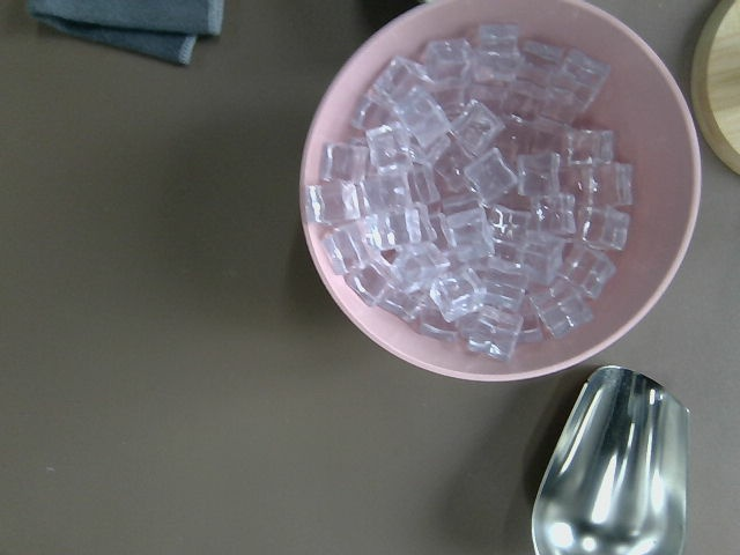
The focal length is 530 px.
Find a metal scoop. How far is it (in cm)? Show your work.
Pixel: (613, 488)
Edges: (550, 460), (687, 463)
Span in the image = sqrt((687 - 550)^2 + (463 - 460)^2) = 137 px
Real span ≈ 9.0 cm
Distance = focal length * real span / span in the image = 530 * 9.0 / 137 = 34.8 cm
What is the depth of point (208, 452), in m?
0.40
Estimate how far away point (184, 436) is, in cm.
39.6
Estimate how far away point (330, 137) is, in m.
0.28
